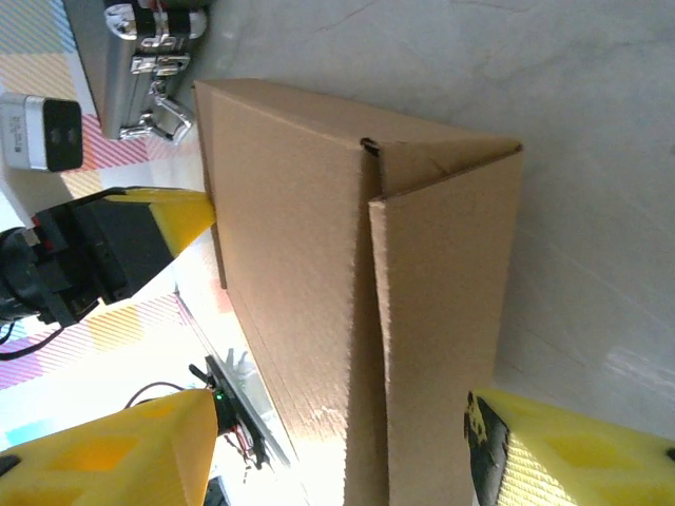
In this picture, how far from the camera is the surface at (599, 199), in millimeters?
About 105 mm.
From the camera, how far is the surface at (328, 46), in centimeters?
About 18.5 cm.
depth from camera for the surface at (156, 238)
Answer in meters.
About 0.247 m.
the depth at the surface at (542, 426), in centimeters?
About 7.2 cm.
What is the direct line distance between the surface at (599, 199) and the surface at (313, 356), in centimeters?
About 9.6 cm.
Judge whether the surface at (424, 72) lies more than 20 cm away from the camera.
No.
